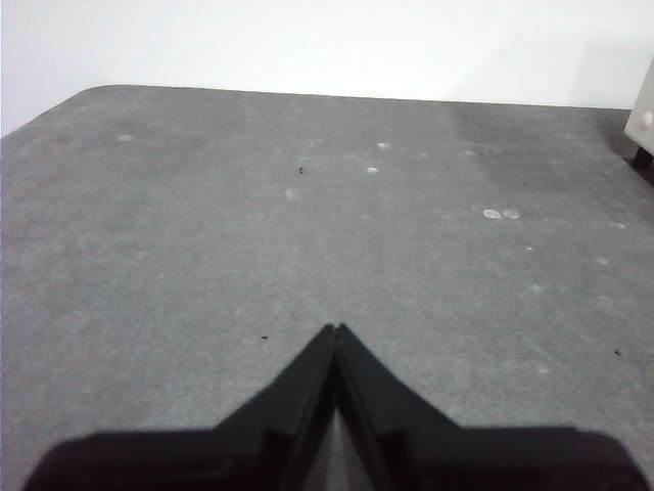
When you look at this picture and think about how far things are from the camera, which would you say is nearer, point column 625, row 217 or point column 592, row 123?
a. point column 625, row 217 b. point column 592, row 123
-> a.
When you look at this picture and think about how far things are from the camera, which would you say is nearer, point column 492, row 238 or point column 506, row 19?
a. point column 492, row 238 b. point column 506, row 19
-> a.
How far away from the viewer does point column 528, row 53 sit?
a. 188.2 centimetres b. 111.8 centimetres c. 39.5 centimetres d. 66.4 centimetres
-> d.
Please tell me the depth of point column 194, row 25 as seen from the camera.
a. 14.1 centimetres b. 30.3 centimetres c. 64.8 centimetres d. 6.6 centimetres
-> c.
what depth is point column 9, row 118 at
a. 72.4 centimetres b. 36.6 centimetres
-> a.
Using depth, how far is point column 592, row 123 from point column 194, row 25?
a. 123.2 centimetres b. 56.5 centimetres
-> b.
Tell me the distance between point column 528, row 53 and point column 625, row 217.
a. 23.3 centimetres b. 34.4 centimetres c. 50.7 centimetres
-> b.
